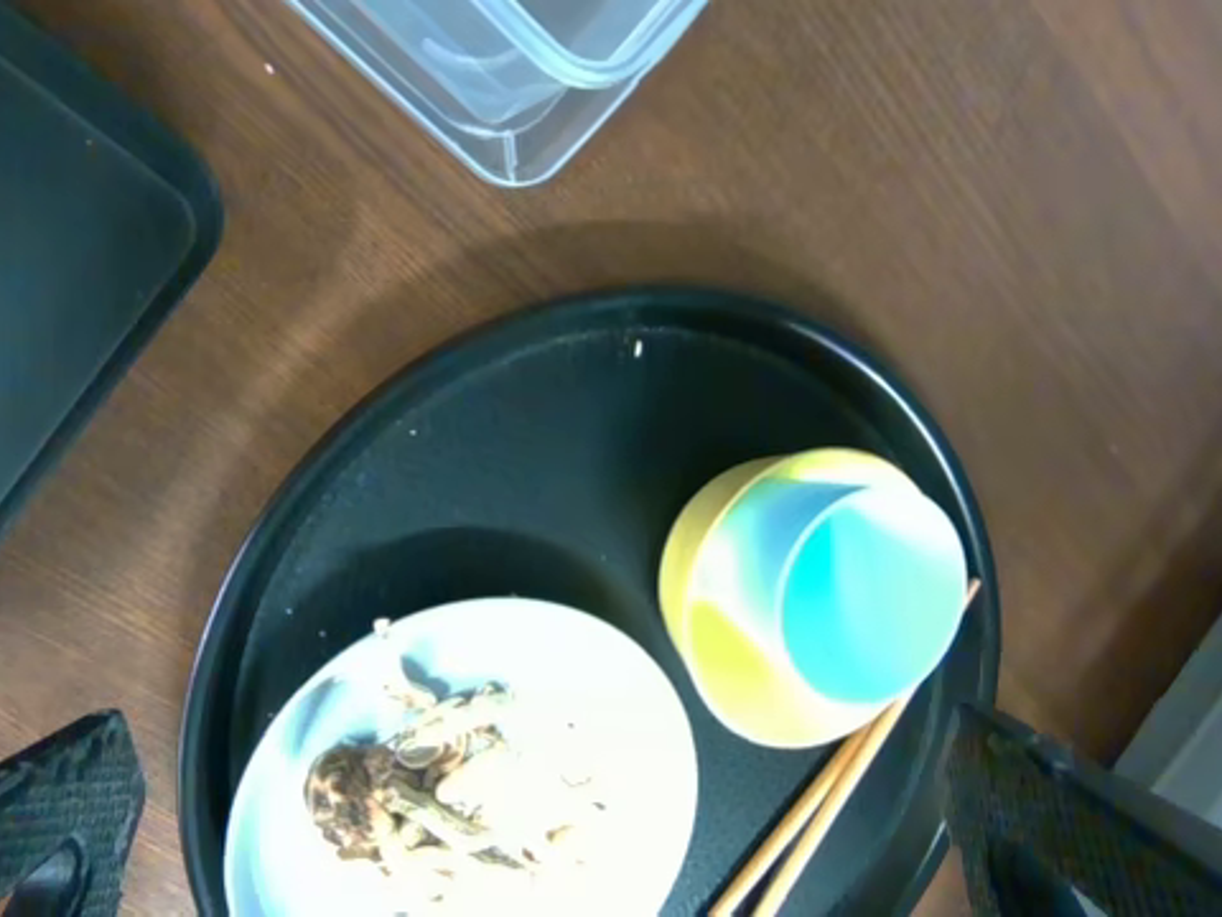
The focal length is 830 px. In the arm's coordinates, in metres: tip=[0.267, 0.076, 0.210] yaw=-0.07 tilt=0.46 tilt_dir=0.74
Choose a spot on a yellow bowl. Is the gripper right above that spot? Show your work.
Yellow bowl: at (757, 696)
Going straight down, the gripper lands at: (354, 479)
Offset right in the image ~ 0.139 m
Offset up in the image ~ -0.079 m
Image right, in the arm's axes = (cos(yaw), sin(yaw)) = (cos(-0.07), sin(-0.07)) = (0.998, -0.070)
Image up, in the arm's axes = (-sin(yaw), cos(yaw)) = (0.070, 0.998)
Move = offset right * image right + offset up * image up = 0.139 * (0.998, -0.070) + (-0.079) * (0.070, 0.998) = (0.133, -0.089) m
New position = tip + move = (0.267, 0.076) + (0.133, -0.089) = (0.400, -0.013) m
Length of the move = sqrt(0.133**2 + (-0.089)**2) = 0.160 m
Lined up (within 0.02 m)? 0.160 >= 0.02, so no
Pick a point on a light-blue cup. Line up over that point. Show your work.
Light-blue cup: at (846, 576)
Going straight down, the gripper lands at: (354, 479)
Offset right in the image ~ 0.186 m
Offset up in the image ~ -0.041 m
Image right, in the arm's axes = (cos(yaw), sin(yaw)) = (cos(-0.07), sin(-0.07)) = (0.998, -0.070)
Image up, in the arm's axes = (-sin(yaw), cos(yaw)) = (0.070, 0.998)
Move = offset right * image right + offset up * image up = 0.186 * (0.998, -0.070) + (-0.041) * (0.070, 0.998) = (0.183, -0.054) m
New position = tip + move = (0.267, 0.076) + (0.183, -0.054) = (0.450, 0.022) m
Length of the move = sqrt(0.183**2 + (-0.054)**2) = 0.191 m
Lined up already (within 0.02 m)? 0.191 >= 0.02, so no
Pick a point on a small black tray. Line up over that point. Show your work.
Small black tray: at (502, 480)
Going straight down, the gripper lands at: (354, 479)
Offset right in the image ~ 0.056 m
Offset up in the image ~ -0.003 m
Image right, in the arm's axes = (cos(yaw), sin(yaw)) = (cos(-0.07), sin(-0.07)) = (0.998, -0.070)
Image up, in the arm's axes = (-sin(yaw), cos(yaw)) = (0.070, 0.998)
Move = offset right * image right + offset up * image up = 0.056 * (0.998, -0.070) + (-0.003) * (0.070, 0.998) = (0.056, -0.007) m
New position = tip + move = (0.267, 0.076) + (0.056, -0.007) = (0.323, 0.069) m
Length of the move = sqrt(0.056**2 + (-0.007)**2) = 0.056 m
Lined up already (within 0.02 m)? 0.056 >= 0.02, so no
